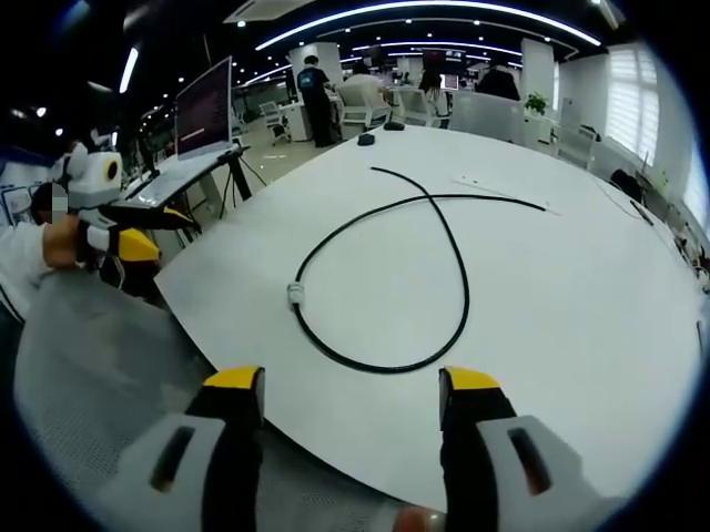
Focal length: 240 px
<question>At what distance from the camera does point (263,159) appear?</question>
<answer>3476 millimeters</answer>
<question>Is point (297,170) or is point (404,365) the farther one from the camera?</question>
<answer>point (297,170)</answer>
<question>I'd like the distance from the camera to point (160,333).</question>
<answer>241 millimeters</answer>
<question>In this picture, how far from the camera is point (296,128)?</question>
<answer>3579 millimeters</answer>
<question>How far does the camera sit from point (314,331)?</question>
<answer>264 millimeters</answer>
